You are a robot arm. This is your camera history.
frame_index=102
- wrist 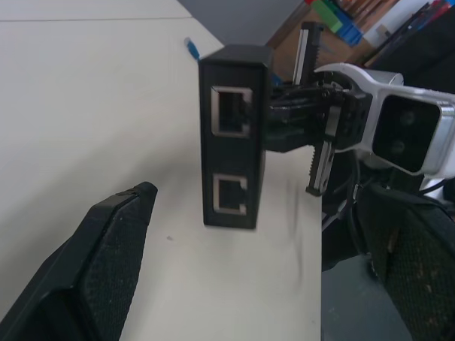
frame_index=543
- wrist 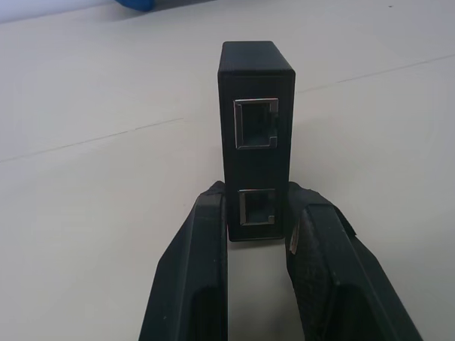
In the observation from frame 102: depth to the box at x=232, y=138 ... 0.10m
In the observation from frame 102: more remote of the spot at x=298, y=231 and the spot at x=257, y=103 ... the spot at x=298, y=231
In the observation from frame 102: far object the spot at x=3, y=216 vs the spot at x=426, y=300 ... the spot at x=3, y=216
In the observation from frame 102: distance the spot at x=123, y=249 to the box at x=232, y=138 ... 0.05m
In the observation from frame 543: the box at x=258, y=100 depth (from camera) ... 0.08m
